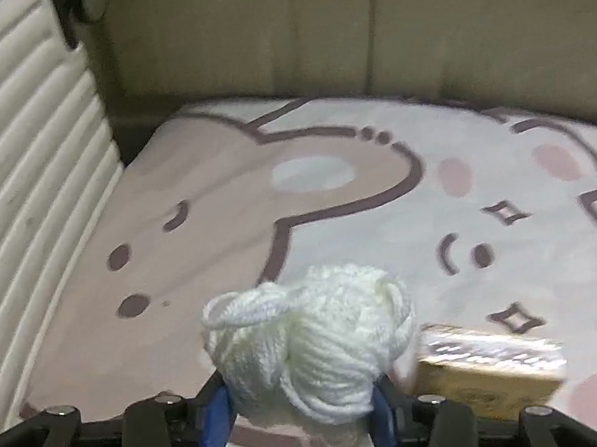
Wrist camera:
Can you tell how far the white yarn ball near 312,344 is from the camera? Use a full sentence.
From the viewpoint of this photo, the white yarn ball near 312,344 is 12.3 centimetres away.
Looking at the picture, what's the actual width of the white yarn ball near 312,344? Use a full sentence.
A grasp on the white yarn ball near 312,344 requires a jaw opening of about 5.4 centimetres.
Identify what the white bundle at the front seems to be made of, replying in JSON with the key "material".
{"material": "yarn"}
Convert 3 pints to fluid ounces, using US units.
48 fluid ounces
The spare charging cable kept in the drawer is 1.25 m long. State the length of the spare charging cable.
1.25 m
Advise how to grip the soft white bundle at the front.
Close the fingers gently around its middle so the strands don't snag or pull loose.
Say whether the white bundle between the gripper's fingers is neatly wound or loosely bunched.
loosely bunched
